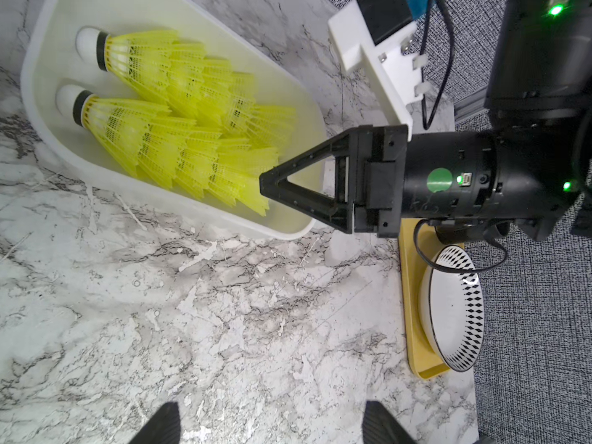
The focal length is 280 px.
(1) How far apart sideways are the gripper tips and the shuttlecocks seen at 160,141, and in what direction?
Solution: I need to move sideways to line up with the shuttlecocks seen at 160,141, and the move is 0.086m to the left.
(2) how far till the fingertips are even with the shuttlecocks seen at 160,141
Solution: The gripper's remaining advance to be level with the shuttlecocks seen at 160,141 is 0.182m.
